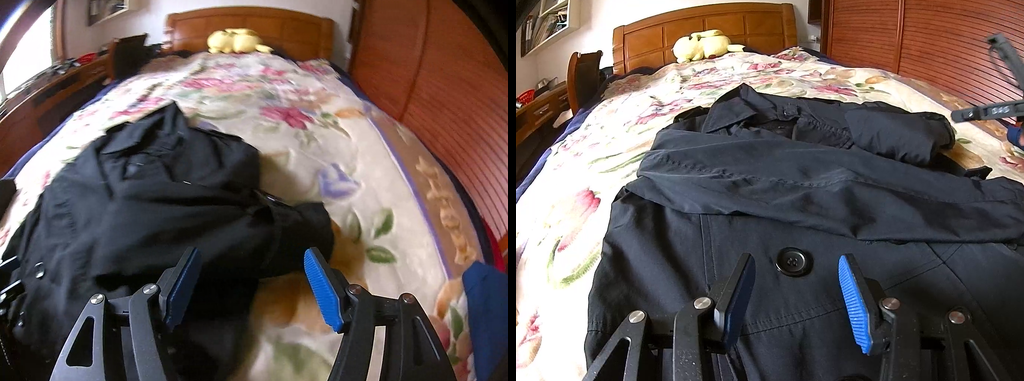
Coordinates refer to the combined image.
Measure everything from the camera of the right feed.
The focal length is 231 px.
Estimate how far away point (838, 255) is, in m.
0.164
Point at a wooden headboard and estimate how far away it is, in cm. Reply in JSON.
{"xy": [706, 28], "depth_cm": 117.3}
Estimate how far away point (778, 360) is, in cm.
10.2
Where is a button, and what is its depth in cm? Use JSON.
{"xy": [792, 261], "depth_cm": 15.8}
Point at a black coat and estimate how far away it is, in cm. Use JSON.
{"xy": [803, 214], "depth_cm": 19.1}
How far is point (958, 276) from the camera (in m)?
0.138
